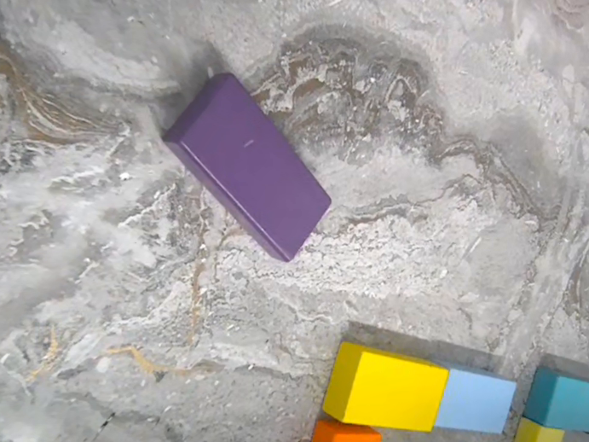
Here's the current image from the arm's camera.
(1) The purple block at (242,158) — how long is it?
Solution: 6.1 cm.
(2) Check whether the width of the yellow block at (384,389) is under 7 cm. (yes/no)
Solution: Yes.
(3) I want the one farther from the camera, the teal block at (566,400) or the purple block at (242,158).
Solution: The teal block.
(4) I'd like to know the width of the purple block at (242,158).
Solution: 3.1 cm.
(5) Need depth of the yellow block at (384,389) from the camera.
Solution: 25.0 cm.
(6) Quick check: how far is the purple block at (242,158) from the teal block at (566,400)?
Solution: 26.0 cm.
